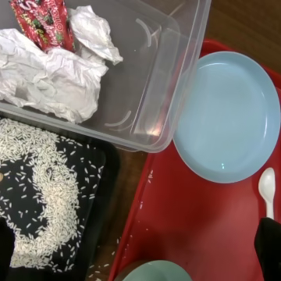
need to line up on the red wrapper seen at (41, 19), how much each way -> 3.9 in left and 2.8 in up
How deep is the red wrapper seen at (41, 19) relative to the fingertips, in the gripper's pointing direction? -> approx. 9.0 in
